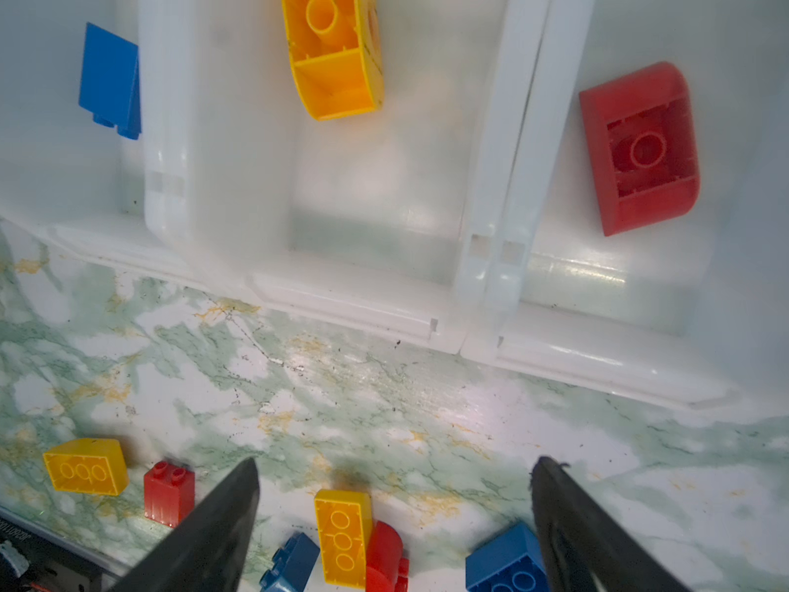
Suppose the picture is shown in a mirror. Does the yellow brick at <86, 465> then appear on the left? Return JSON.
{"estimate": "no"}
From this camera angle, which side of the blue brick at <293, 560> should you avoid searching to find the yellow brick at <86, 465>: left or right? Return JSON.
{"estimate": "right"}
